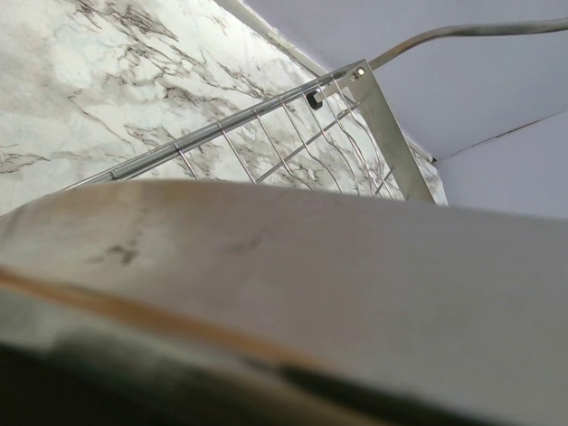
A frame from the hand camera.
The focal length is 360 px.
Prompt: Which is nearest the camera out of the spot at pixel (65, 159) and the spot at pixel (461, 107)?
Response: the spot at pixel (65, 159)

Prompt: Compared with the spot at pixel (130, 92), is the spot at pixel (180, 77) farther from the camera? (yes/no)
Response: yes

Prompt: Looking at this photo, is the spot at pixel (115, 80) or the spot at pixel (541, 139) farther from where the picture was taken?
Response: the spot at pixel (541, 139)

